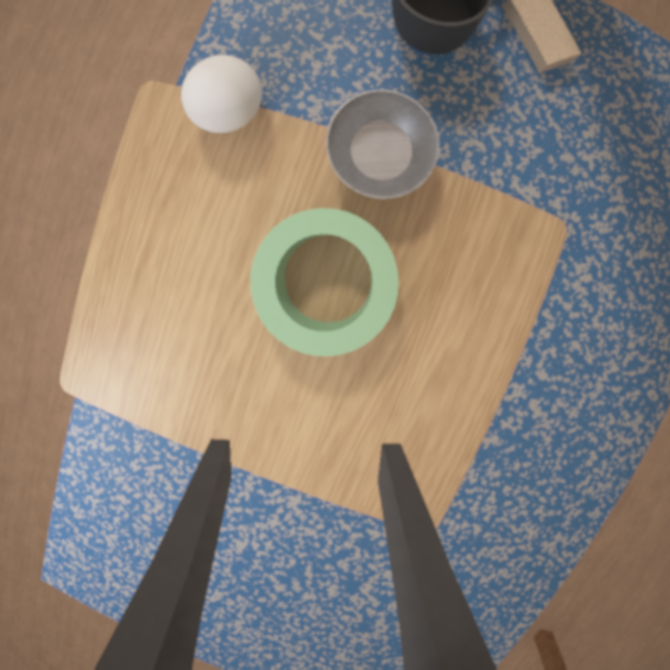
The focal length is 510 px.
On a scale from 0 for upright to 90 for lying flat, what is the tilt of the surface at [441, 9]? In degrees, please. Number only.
90

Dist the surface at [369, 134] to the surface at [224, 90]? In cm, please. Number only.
12.6

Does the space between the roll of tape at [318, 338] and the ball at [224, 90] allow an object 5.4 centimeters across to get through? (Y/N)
Y

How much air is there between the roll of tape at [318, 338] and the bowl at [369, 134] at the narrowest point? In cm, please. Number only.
1.8

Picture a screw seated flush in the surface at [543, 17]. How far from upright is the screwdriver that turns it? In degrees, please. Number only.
0

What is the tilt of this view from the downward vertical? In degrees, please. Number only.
11

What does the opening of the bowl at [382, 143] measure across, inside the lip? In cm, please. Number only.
8.6

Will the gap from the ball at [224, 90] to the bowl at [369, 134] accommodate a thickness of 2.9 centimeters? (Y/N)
Y

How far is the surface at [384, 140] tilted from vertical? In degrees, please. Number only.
90

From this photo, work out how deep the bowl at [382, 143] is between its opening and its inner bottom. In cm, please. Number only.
3.1

